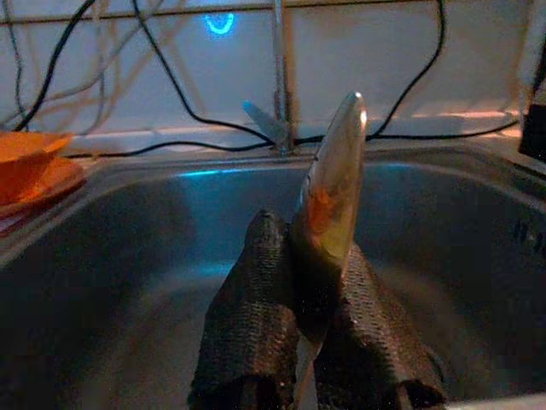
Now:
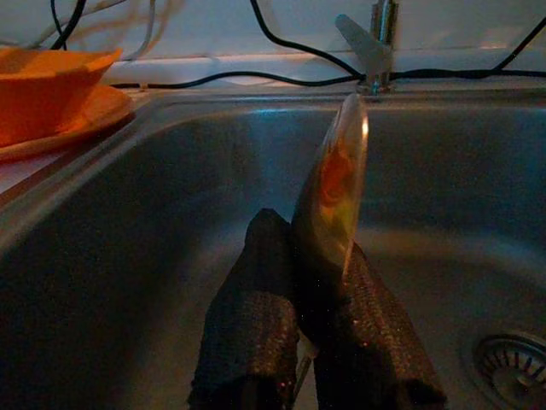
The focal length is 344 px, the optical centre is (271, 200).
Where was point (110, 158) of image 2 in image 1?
[61, 218]
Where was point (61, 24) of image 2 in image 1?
[24, 109]
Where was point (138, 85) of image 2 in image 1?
[90, 155]
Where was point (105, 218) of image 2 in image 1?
[55, 266]
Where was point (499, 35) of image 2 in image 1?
[373, 110]
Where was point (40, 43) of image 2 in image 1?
[5, 123]
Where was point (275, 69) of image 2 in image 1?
[206, 139]
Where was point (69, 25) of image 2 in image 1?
[31, 111]
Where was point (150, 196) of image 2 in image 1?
[96, 247]
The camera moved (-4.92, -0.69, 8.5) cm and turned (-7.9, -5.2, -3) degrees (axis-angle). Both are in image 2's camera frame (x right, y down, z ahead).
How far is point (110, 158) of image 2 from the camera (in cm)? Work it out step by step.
Same point in image 1: (61, 218)
Lens distortion: small
Corrected for the turn = (61, 218) rotated by (7.9, 5.2, 3) degrees = (102, 161)
Disparity in x = 102 - 110 = -8 px, too small to triangulate
Depth ~ 26.0 cm
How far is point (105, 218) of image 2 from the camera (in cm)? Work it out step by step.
Same point in image 1: (55, 266)
Lens distortion: small
Corrected for the turn = (55, 266) rotated by (7.9, 5.2, 3) degrees = (97, 206)
Disparity in y = 206 - 218 = -12 px
Pixels from centre = 206 - 200 = 6 px
Depth = (focal length * move down - pixels from centre * move ahead) / disparity = (344 * (-0.69) - 6 * 8.5) / (-12) = (-237.36 - 51) / (-12) = -288.36 / (-12) = 24.0 cm
